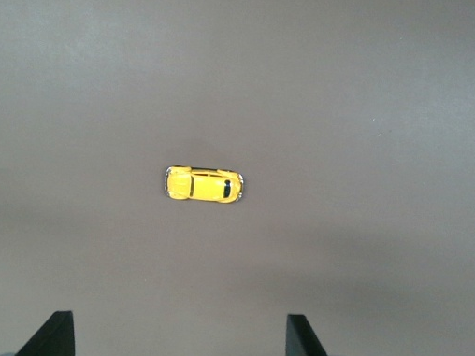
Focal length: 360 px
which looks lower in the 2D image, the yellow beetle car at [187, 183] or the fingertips the fingertips
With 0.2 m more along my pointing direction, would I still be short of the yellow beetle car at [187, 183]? yes
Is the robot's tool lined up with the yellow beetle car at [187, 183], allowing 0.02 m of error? no
